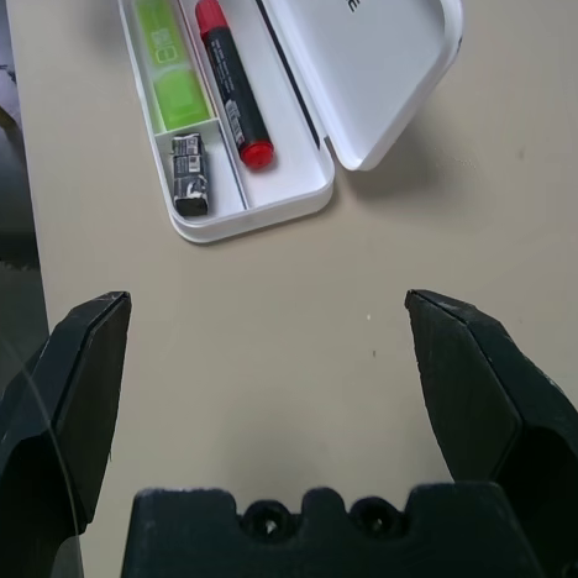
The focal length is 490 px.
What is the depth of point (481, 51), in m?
0.279
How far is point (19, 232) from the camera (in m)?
0.466
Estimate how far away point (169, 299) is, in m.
0.237
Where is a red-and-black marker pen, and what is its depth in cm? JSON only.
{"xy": [251, 134], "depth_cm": 25.2}
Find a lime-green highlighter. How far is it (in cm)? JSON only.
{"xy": [177, 84], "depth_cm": 27.3}
